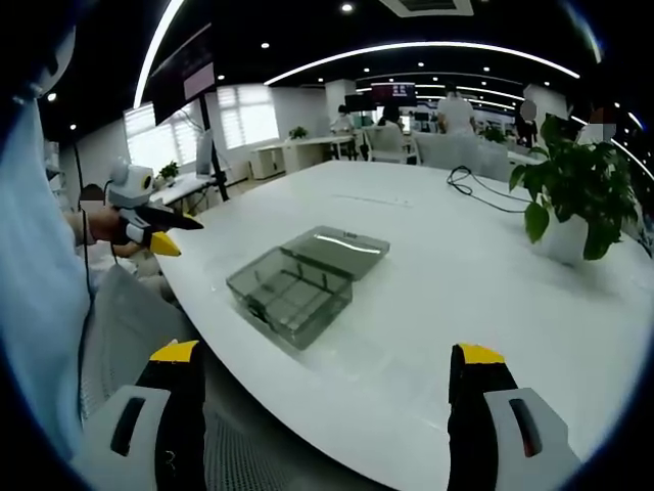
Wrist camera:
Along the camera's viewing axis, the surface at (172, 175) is 2.48m out.
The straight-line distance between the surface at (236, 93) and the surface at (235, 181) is 2.27m.
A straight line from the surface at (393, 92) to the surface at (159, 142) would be 4.40m long.
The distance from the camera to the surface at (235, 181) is 4.60m.
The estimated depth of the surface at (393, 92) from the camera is 2.10m.
